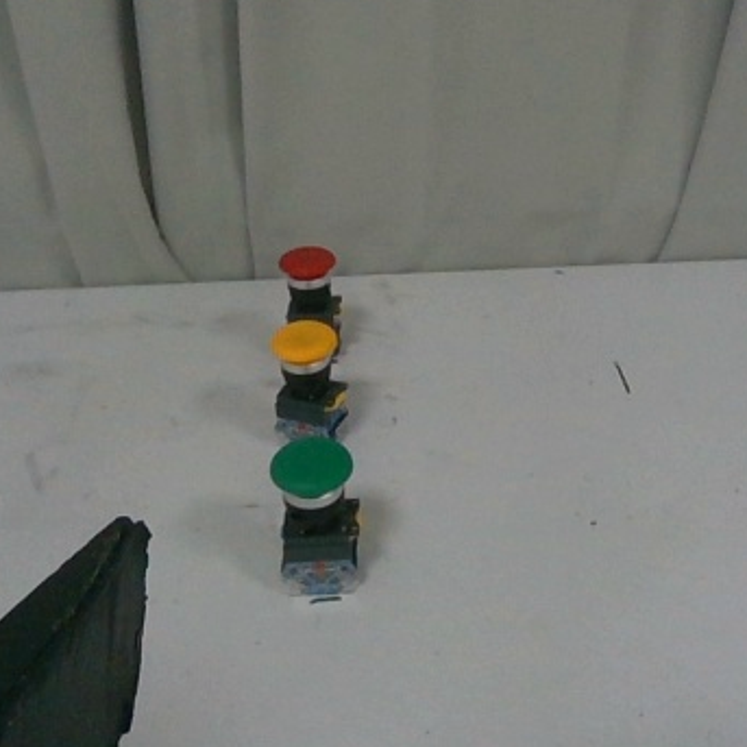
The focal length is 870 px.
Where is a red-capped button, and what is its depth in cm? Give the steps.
Location: (303, 262)
Endpoints: (279, 263), (334, 263)
Span in pixels = 334 − 279 = 55 px
Actual span ≈ 3.6 cm
Distance from the camera = focal length × actual span / span in pixels = 870 × 3.6 / 55 = 56.9 cm
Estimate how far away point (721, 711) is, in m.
0.374
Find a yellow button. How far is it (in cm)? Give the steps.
Location: (303, 343)
Endpoints: (273, 343), (336, 343)
Span in pixels = 336 − 273 = 63 px
Actual span ≈ 3.6 cm
Distance from the camera = focal length × actual span / span in pixels = 870 × 3.6 / 63 = 49.7 cm
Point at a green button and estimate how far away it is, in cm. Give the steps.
Location: (314, 467)
Endpoints: (271, 468), (351, 468)
Span in pixels = 351 − 271 = 80 px
Actual span ≈ 3.7 cm
Distance from the camera = focal length × actual span / span in pixels = 870 × 3.7 / 80 = 40.2 cm
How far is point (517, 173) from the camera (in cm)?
66.2
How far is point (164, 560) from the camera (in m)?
0.455
